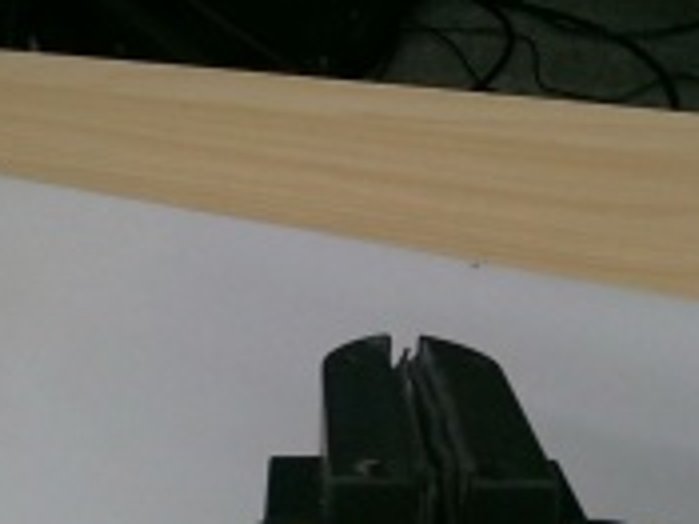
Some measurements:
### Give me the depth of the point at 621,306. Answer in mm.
Maybe 232 mm.

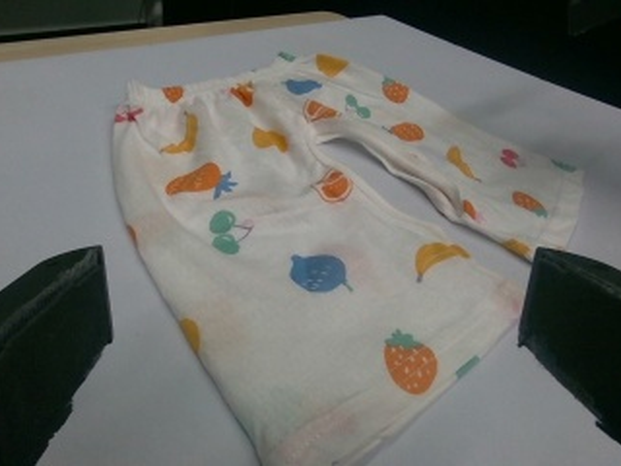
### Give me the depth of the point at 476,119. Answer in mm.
Maybe 407 mm.

